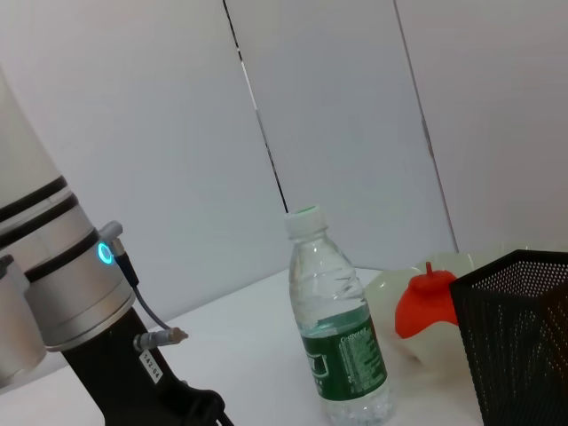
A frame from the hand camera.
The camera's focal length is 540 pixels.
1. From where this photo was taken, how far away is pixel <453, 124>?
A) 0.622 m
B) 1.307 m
A)
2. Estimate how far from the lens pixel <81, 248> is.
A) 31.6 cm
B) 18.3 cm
A)
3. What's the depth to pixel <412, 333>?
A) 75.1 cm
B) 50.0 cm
B)
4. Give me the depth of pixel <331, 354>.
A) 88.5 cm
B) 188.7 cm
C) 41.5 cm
C)
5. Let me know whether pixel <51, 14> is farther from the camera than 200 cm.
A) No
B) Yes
A)
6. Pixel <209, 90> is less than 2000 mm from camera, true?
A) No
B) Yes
B)
